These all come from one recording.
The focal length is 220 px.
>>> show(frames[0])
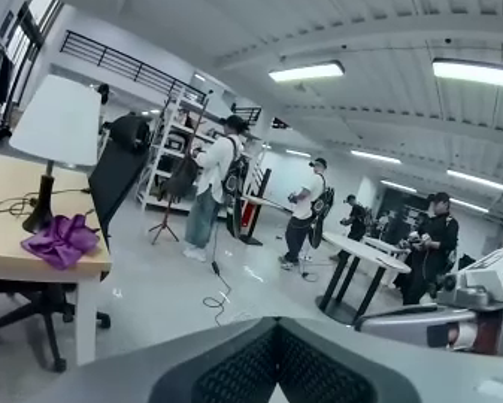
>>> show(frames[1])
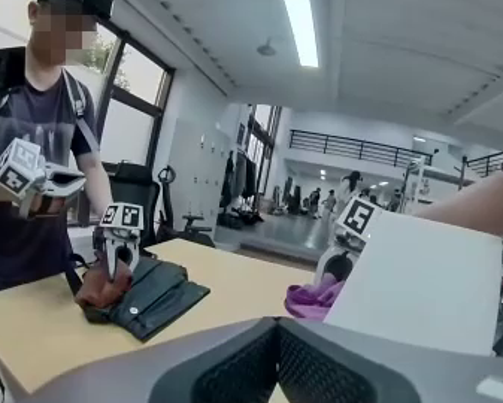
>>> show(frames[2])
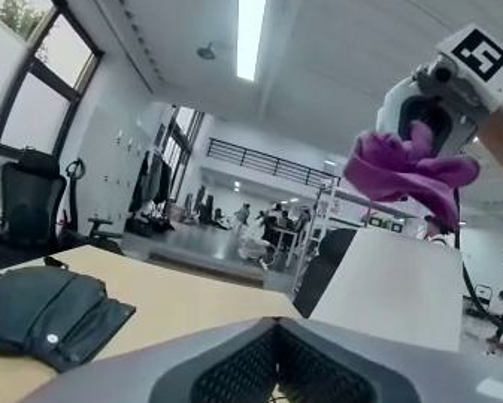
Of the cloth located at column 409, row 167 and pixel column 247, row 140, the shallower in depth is the cloth located at column 409, row 167.
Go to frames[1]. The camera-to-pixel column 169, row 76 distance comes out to 9 feet.
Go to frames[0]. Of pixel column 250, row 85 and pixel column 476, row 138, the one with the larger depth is pixel column 250, row 85.
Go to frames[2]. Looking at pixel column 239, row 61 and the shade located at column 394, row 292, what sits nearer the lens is the shade located at column 394, row 292.
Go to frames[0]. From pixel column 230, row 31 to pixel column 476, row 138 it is 13 feet.
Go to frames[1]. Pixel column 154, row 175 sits 10 feet from the camera.
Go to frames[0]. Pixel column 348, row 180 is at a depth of 16 feet.
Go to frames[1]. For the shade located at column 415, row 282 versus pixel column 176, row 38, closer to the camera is the shade located at column 415, row 282.
